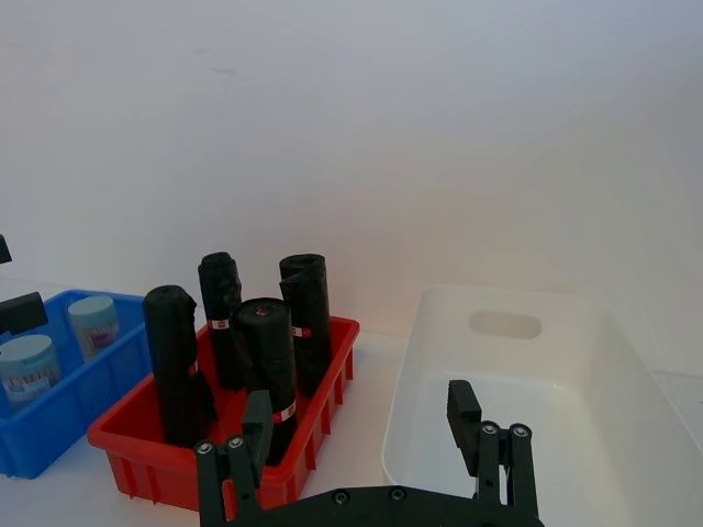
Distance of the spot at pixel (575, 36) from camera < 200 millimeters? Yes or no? No
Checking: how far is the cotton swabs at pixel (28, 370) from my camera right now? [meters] Close to 0.433 meters.
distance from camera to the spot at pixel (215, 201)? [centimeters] It's 61.6 centimeters away.
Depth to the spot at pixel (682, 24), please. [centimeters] Maybe 40.6 centimeters.
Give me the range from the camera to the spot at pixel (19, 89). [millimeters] Around 635 millimeters.
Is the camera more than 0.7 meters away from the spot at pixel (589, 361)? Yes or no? No
